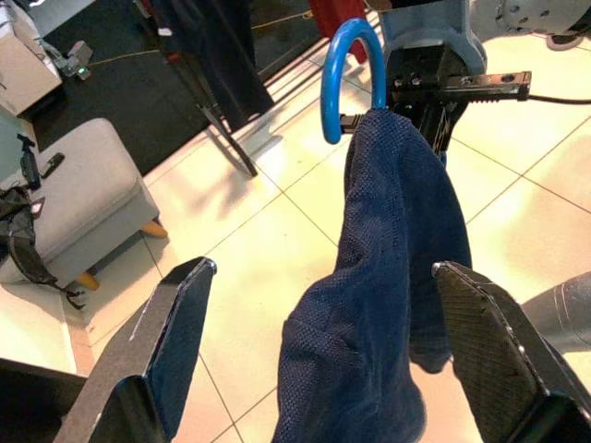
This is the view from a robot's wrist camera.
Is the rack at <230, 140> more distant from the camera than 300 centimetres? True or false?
False.

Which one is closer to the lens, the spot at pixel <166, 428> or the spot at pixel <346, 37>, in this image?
The spot at pixel <166, 428>.

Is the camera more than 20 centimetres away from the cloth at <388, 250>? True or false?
False.

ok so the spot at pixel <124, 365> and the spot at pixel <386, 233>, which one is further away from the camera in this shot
The spot at pixel <386, 233>.

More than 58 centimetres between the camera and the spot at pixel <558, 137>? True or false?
True.

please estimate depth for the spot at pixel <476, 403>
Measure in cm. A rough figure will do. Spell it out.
Nine centimetres.

